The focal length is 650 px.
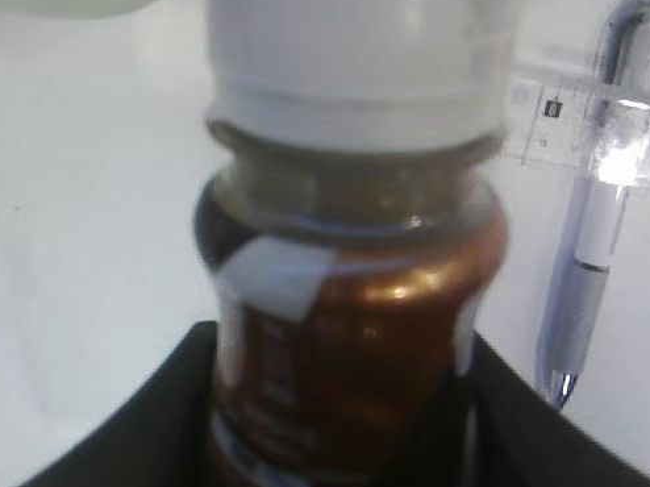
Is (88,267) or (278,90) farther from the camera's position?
(88,267)

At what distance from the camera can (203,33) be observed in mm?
198

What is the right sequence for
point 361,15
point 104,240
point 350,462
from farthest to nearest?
point 104,240 > point 361,15 > point 350,462

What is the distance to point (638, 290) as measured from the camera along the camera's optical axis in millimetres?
228

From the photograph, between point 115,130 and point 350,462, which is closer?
point 350,462

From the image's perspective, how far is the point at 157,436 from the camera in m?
0.08

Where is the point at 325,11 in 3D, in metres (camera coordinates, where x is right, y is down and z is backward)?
(0.000, -0.069, -0.188)

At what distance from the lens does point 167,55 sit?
0.20 metres

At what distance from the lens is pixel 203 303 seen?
0.23 m

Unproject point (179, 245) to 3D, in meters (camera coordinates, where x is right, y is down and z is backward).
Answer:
(-0.049, 0.001, -0.219)

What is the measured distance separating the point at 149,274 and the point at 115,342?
2.9 cm

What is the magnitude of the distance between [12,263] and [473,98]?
6.36 inches

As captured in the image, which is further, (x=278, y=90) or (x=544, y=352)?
(x=544, y=352)

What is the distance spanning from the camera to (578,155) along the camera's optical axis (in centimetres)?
21.2

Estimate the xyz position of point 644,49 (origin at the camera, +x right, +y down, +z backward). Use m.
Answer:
(0.097, -0.059, -0.195)

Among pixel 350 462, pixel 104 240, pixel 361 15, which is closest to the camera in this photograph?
pixel 350 462

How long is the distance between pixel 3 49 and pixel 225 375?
0.513ft

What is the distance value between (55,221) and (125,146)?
0.116 ft

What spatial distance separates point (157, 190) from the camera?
0.700ft

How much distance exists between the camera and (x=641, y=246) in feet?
0.73

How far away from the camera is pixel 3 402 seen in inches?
9.28

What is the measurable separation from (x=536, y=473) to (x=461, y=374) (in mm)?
25

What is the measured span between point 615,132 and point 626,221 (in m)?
0.03
